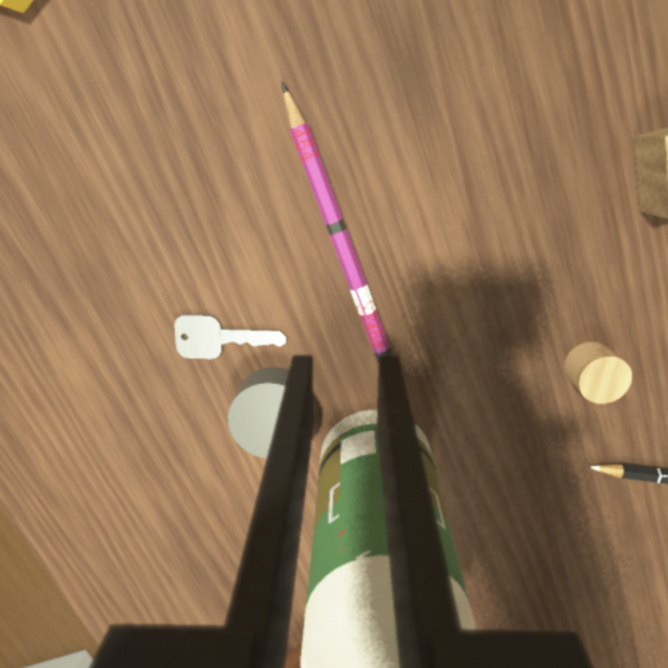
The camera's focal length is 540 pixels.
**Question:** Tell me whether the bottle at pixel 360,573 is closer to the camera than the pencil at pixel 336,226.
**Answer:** yes

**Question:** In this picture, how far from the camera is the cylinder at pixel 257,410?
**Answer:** 27.3 centimetres

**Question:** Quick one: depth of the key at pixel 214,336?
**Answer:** 27.8 centimetres

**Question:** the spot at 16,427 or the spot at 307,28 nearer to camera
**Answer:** the spot at 307,28

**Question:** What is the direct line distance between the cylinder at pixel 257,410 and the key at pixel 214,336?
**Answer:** 4.4 centimetres

